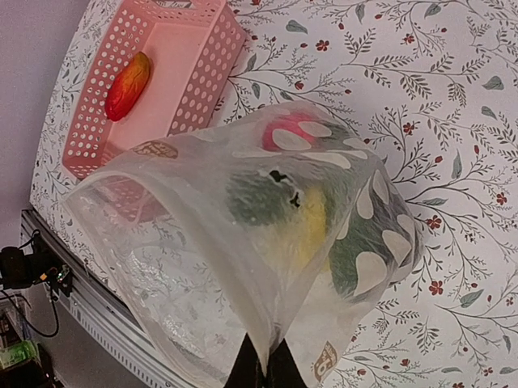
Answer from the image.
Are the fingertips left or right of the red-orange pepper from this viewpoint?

right

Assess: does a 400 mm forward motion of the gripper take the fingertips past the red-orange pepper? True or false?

True

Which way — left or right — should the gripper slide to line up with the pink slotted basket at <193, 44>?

left

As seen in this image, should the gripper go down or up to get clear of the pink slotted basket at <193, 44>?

down

